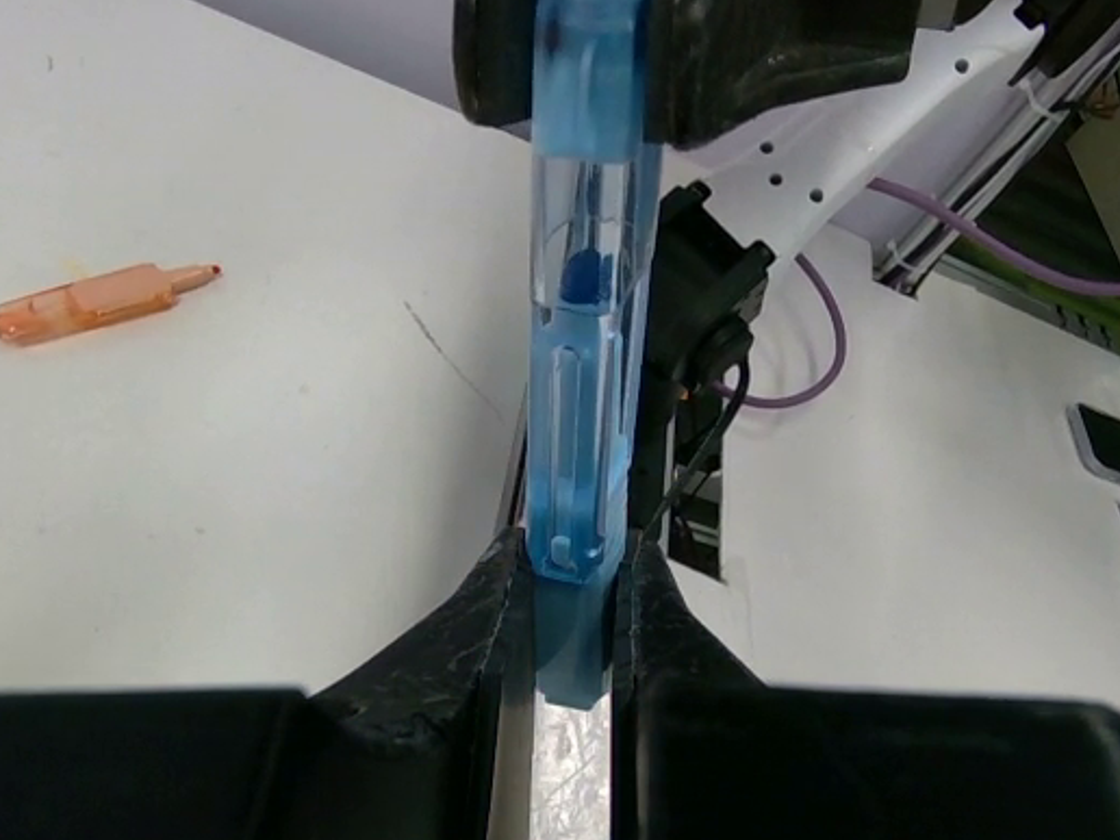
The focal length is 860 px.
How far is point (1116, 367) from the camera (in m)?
0.853
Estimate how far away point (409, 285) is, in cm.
53.3
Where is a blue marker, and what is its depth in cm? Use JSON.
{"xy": [597, 174], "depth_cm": 8.6}
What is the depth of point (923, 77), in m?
0.414
